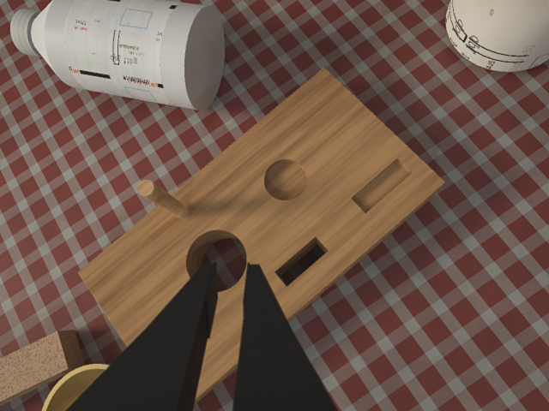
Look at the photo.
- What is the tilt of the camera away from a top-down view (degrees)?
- 16°
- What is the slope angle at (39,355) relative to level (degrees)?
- 0°
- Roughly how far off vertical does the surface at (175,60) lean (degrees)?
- 56°
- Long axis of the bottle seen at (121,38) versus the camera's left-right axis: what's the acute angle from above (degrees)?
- 15°
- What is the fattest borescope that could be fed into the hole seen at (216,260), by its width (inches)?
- 1.4 inches
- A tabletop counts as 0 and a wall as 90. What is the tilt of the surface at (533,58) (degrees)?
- 90°
